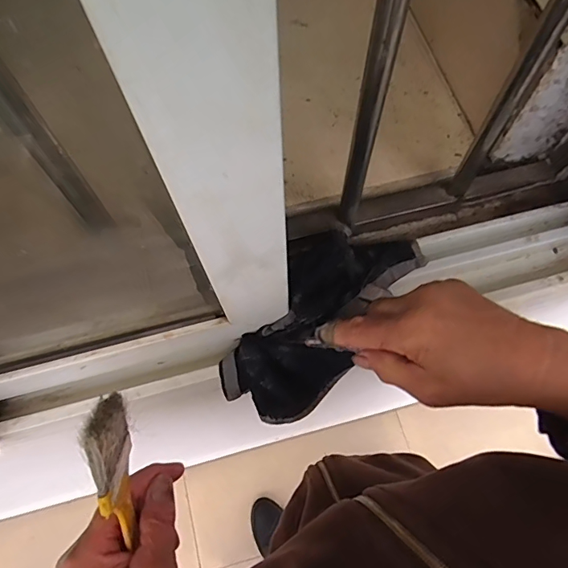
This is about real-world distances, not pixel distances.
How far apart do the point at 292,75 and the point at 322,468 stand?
43.9 centimetres

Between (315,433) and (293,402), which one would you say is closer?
(293,402)

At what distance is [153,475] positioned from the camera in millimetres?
317

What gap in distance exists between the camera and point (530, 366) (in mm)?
268

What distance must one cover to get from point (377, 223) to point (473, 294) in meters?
0.20

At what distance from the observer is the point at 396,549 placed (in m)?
0.23

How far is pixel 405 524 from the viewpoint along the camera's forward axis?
247mm

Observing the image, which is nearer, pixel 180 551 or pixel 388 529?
pixel 388 529

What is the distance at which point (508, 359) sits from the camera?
27.1 centimetres

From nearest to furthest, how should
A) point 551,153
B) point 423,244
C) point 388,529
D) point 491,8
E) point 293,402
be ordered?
point 388,529 < point 293,402 < point 423,244 < point 551,153 < point 491,8

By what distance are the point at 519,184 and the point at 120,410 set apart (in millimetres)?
451

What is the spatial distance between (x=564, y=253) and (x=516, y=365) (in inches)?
9.61

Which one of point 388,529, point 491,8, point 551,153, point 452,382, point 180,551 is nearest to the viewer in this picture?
point 388,529

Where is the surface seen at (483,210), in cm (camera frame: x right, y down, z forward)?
(21.5, -8.0, 49.9)

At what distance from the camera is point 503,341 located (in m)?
0.27

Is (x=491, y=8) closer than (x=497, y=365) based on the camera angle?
No

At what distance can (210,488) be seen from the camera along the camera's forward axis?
3.860 feet

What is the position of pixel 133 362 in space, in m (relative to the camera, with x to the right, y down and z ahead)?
(-0.134, 0.071, 0.417)

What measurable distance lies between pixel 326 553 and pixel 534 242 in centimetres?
33.8

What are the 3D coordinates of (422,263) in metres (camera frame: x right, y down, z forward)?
(0.124, -0.019, 0.413)

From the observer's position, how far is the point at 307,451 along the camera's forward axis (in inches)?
47.73

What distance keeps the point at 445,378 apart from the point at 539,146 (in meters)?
0.35

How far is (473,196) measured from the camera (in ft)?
1.64
